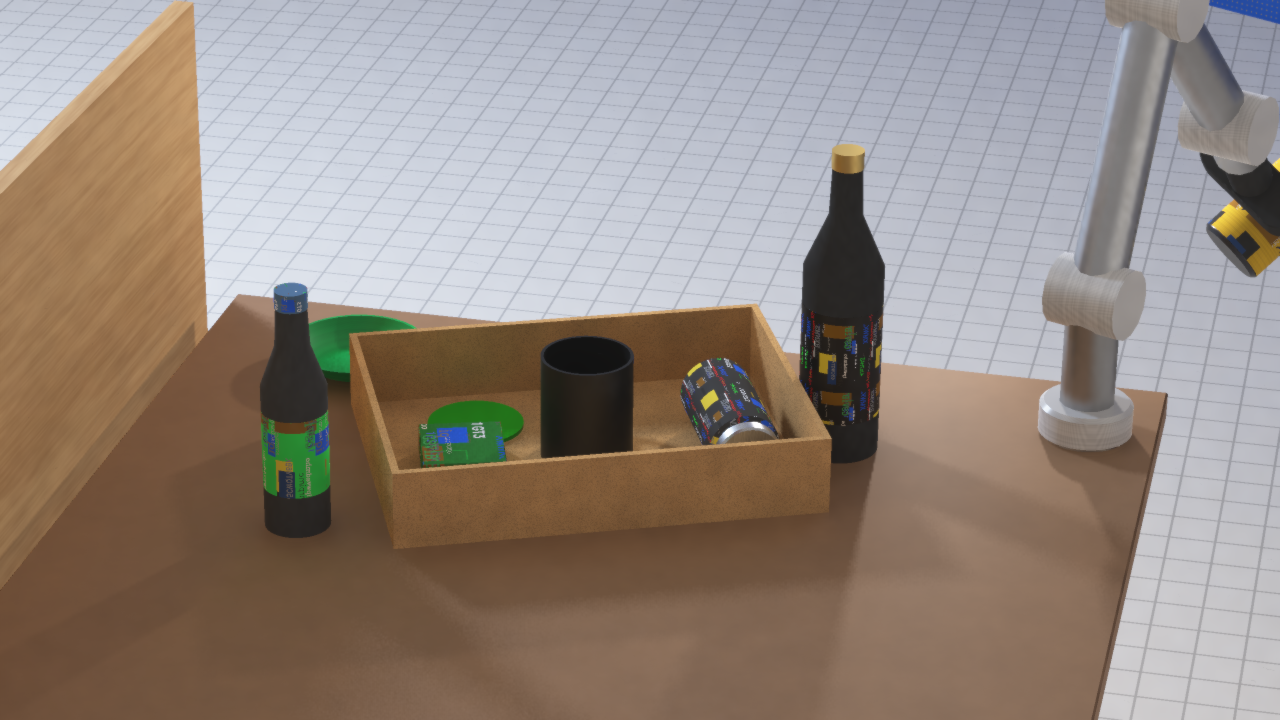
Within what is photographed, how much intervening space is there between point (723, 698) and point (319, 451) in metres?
0.463

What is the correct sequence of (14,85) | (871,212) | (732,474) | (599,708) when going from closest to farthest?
(599,708) → (732,474) → (871,212) → (14,85)

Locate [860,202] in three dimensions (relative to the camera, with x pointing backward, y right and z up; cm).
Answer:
(-335.0, 20.2, 14.4)

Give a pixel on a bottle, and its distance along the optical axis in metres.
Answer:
[844,316], 3.367 metres

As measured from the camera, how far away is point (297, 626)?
314.2 centimetres

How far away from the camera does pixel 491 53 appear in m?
6.188

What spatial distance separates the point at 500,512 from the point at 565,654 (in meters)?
0.215

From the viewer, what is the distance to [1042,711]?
302.7cm

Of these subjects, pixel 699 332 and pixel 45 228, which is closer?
pixel 45 228

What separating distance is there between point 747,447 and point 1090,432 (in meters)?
0.359

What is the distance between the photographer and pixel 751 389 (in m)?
3.431

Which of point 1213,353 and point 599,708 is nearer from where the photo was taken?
point 599,708

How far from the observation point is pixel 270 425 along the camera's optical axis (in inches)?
127.80

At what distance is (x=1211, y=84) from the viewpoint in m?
3.440

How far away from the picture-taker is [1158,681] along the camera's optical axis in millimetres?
4315

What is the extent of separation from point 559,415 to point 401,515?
0.206m

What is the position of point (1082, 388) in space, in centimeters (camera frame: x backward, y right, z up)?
(-344.9, 41.7, -2.7)

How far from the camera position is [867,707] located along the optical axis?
3.030 meters
